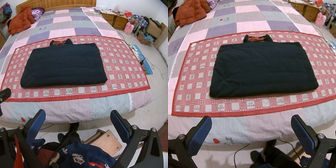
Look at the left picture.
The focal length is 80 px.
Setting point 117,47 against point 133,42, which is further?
point 133,42

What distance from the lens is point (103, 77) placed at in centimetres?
53.9

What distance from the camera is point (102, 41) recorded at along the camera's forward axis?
764 mm

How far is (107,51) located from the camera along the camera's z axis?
70.7 cm

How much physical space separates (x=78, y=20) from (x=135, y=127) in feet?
4.708

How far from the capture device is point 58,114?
451 millimetres

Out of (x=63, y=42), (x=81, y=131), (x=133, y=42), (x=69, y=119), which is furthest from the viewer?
(x=133, y=42)

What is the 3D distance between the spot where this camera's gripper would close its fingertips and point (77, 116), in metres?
0.374

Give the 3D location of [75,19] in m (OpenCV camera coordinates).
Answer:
(-0.111, -1.070, 0.994)

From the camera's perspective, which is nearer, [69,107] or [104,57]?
[69,107]

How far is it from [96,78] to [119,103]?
244 mm

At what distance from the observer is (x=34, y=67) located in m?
0.528

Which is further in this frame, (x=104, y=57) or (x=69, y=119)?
(x=104, y=57)

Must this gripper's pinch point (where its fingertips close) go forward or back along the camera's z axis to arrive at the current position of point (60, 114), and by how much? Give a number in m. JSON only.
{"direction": "forward", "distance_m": 0.325}

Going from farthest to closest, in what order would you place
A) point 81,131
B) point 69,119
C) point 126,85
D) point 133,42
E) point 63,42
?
point 133,42 → point 81,131 → point 63,42 → point 126,85 → point 69,119

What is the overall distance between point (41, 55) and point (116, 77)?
2.121ft

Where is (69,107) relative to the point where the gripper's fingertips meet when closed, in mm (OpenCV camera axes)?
(-82, 101, 346)

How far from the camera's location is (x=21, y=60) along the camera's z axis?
1.930 feet

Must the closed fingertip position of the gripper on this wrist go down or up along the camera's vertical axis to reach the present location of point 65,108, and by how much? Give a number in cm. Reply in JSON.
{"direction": "down", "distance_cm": 10.9}

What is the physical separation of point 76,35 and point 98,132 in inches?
43.22

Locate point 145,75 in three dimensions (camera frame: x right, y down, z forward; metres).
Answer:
(0.656, -0.095, 0.654)

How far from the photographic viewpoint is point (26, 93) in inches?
18.59

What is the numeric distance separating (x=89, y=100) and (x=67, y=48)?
1.512ft

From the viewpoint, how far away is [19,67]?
0.552 meters

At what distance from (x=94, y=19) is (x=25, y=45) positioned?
1.181m

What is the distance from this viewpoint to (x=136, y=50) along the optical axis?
3.277 ft

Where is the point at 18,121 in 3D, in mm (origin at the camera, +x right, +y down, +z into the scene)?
(-508, 291, 406)
